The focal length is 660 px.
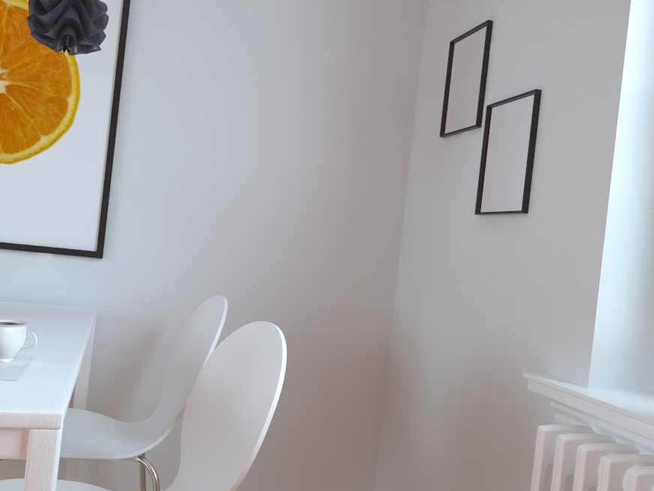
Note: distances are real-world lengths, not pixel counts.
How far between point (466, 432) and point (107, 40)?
5.44 feet

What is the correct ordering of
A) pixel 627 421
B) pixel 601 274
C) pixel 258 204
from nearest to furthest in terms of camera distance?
pixel 627 421, pixel 601 274, pixel 258 204

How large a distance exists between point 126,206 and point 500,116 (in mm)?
1220

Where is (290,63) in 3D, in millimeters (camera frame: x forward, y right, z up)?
(2345, -128, 639)

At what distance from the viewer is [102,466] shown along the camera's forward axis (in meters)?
2.19

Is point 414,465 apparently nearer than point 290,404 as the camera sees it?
Yes

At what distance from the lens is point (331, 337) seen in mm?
2415

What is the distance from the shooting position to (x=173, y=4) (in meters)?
2.22

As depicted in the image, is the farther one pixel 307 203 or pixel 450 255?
pixel 307 203

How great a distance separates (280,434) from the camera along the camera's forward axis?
93.3 inches

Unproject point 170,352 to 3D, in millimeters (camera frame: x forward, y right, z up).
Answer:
(2128, -501, -345)

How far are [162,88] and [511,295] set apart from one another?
1.31m

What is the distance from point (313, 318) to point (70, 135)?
3.35ft

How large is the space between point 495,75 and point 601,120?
0.53 metres

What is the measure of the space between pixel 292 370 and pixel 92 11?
1383mm

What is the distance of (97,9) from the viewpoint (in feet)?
4.82

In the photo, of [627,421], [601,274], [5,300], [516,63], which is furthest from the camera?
[5,300]

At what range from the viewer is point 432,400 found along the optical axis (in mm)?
2112

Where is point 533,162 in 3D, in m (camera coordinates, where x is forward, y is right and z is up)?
(1.72, 0.54, 0.22)

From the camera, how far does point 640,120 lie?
4.78ft

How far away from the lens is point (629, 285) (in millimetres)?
1459

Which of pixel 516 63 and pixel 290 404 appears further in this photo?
pixel 290 404

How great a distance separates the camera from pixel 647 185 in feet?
4.81
